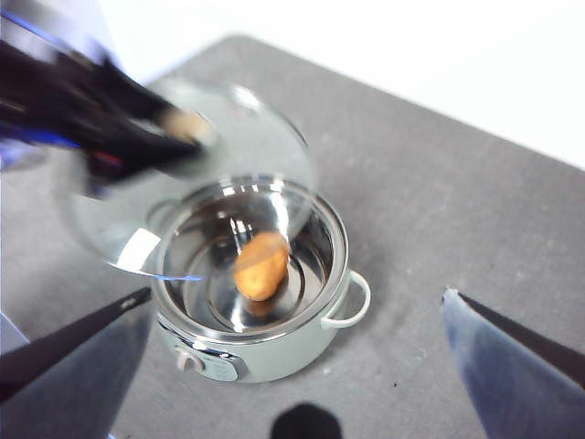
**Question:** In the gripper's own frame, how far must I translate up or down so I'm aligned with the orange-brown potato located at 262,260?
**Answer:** down by 16.2 cm

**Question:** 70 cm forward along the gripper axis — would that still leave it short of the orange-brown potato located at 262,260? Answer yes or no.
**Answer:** no

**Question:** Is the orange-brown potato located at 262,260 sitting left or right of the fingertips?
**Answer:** left

